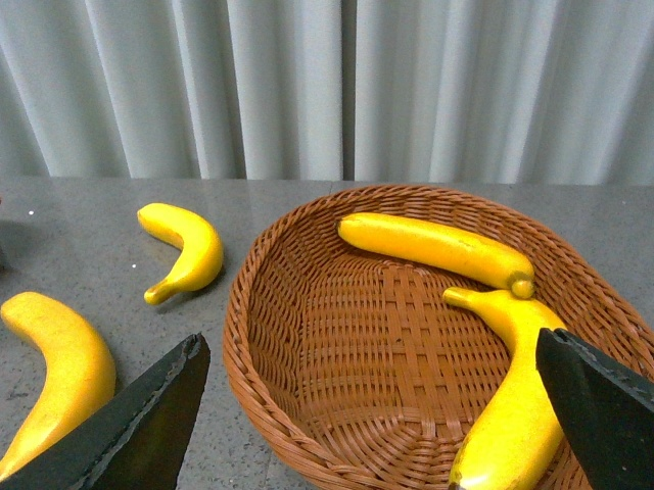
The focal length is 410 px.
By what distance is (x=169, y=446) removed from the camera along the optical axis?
0.268 feet

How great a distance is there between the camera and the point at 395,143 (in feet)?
2.067

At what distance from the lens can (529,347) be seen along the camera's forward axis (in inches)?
9.76

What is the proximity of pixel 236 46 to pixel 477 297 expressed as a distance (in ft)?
1.496

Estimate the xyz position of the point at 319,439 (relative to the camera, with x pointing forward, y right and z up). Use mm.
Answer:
(233, -5, -109)

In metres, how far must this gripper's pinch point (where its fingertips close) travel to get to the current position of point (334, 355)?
0.199

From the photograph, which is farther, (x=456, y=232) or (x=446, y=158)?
(x=446, y=158)

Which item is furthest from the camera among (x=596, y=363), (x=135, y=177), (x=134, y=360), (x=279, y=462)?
(x=135, y=177)

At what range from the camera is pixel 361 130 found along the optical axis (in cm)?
60.3

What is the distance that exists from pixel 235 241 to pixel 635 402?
0.426 metres

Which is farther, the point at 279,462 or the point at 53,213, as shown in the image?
the point at 53,213

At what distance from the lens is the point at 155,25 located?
1.859ft

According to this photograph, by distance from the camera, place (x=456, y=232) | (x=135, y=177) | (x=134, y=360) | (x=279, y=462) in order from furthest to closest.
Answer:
(x=135, y=177), (x=456, y=232), (x=134, y=360), (x=279, y=462)

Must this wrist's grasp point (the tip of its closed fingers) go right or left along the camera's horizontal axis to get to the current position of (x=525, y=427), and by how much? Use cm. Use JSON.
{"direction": "right", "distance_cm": 8.8}

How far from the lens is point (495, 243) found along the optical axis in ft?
1.132

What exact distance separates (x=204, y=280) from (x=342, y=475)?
0.807 feet

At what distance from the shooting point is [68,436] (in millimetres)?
67

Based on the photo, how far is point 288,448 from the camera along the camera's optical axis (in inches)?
6.65

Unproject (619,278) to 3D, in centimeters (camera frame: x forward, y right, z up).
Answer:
(39.2, 28.4, -2.8)

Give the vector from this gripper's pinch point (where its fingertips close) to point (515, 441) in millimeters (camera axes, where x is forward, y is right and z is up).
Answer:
(88, 80, -67)

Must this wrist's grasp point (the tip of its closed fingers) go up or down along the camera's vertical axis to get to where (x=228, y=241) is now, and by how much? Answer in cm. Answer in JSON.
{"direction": "up", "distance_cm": 3.2}

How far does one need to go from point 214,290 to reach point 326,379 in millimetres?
157

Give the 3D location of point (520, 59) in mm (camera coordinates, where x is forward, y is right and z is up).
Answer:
(546, 261, 258)

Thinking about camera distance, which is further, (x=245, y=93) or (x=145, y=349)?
(x=245, y=93)

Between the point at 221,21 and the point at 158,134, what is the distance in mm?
194

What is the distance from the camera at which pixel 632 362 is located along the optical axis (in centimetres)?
22.5

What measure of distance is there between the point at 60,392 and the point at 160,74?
1.665ft
